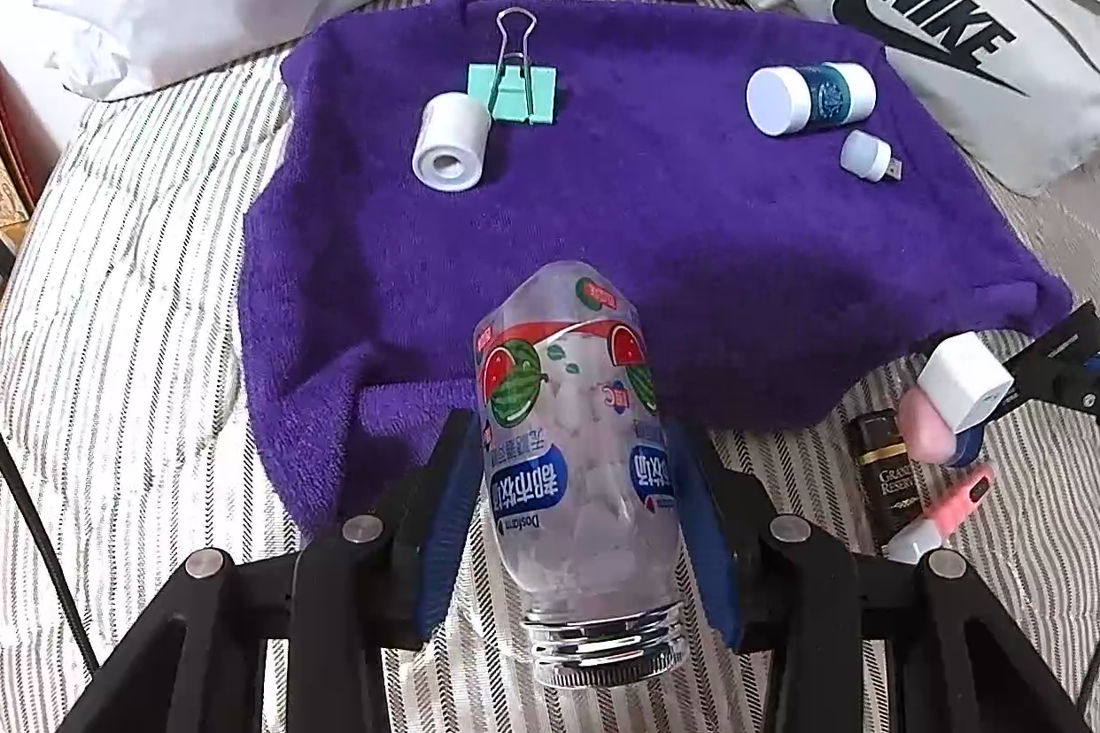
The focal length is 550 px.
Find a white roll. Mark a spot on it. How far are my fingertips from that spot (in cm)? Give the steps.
Where the fingertips would meet: at (574, 428), depth ≈ 13.1 cm
White roll: at (451, 142), depth ≈ 20.2 cm
Ahead = object depth - fingertip depth = 20.2 - 13.1 = 7.1 cm
Right of the fingertips ≈ -4.8 cm
Down from the fingertips ≈ -9.0 cm
Distance = √(ahead² + right² + down²) = √(7.1² + (-4.8)² + (-9.0)²) = 12.4 cm
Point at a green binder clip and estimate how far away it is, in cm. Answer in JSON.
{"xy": [515, 89], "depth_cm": 24.2}
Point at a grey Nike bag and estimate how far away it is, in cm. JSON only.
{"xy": [956, 19], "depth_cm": 25.2}
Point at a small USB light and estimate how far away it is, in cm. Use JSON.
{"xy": [867, 156], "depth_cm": 25.0}
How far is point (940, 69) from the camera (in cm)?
27.9
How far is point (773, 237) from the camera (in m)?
0.231
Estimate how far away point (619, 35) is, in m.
0.276
